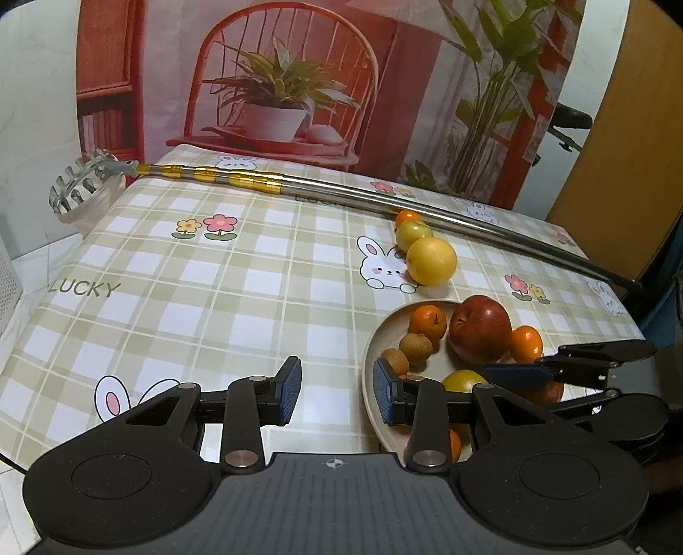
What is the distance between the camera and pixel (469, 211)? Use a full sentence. From the viewpoint of this photo, pixel (469, 211) is 56.1 centimeters away.
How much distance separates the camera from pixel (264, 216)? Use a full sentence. From where the picture was taken, pixel (264, 216) is about 39.5 centimeters away.
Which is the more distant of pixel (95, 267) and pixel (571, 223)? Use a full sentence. Comparing pixel (571, 223) and pixel (95, 267), the more distant object is pixel (571, 223).
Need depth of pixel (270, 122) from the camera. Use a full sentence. Along the camera's viewing axis, pixel (270, 122) is 65.3 centimeters out.
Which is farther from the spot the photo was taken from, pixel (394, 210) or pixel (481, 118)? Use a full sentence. Between pixel (394, 210) and pixel (481, 118), the object deeper in the scene is pixel (481, 118).
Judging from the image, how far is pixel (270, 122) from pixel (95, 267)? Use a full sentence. Pixel (270, 122) and pixel (95, 267) sit about 53.6 centimeters from each other.
